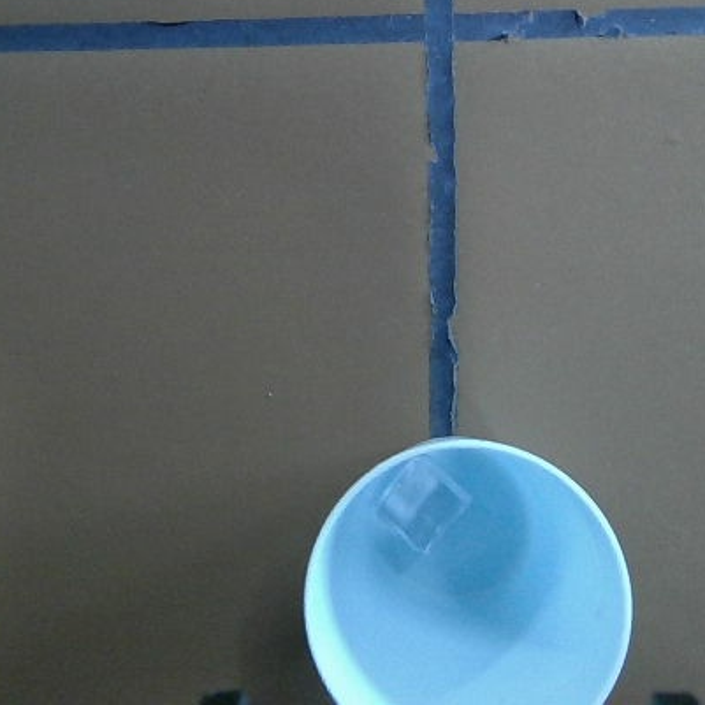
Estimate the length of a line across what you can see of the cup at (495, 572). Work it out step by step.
Actual span ≈ 7.7 cm
Endpoints: (306, 572), (628, 572)
Span in the image = 628 - 306 = 322 px
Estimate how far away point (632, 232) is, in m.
0.277
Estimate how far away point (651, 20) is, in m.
0.280
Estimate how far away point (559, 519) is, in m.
0.235
